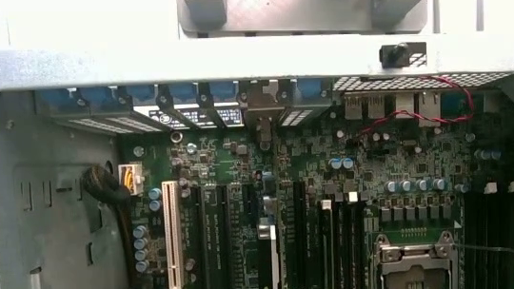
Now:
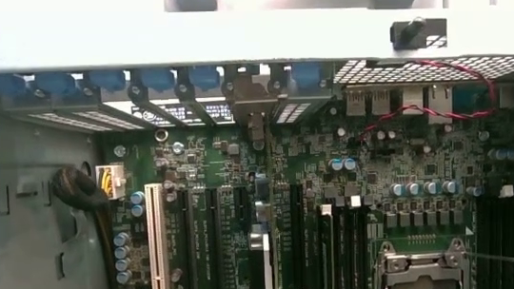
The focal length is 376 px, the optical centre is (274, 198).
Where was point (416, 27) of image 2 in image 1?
[400, 50]
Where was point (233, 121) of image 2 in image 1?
[242, 124]
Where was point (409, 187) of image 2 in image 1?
[402, 184]
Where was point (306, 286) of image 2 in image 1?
[308, 276]
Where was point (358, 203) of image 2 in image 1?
[355, 199]
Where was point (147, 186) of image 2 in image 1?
[163, 183]
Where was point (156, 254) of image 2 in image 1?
[172, 245]
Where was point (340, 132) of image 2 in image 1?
[339, 134]
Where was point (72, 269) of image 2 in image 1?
[99, 257]
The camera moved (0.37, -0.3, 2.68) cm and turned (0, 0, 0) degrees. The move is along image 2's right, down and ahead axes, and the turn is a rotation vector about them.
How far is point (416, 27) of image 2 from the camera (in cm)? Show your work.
Match in image 1: (400, 50)
Lens distortion: small
Without the rotation = (400, 50) rotated by (0, 0, 0) degrees = (400, 50)
Disparity in y = 50 − 27 = 23 px
Pixels from centre = 50 − 198 = -148 px
Depth = (focal length × move down − pixels from centre × move ahead) / disparity = (376 × (-0.3) − (-148) × 2.68) / 23 = (-112.8 − (-396.64)) / 23 = 283.84 / 23 = 12.3 cm
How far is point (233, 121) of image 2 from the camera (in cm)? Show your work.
Match in image 1: (242, 124)
Lens distortion: small
Without the rotation = (242, 124) rotated by (0, 0, 0) degrees = (242, 124)
Disparity in x = 242 − 233 = 9 px, too small to triangulate
Depth by eye ≈ 26.5 cm
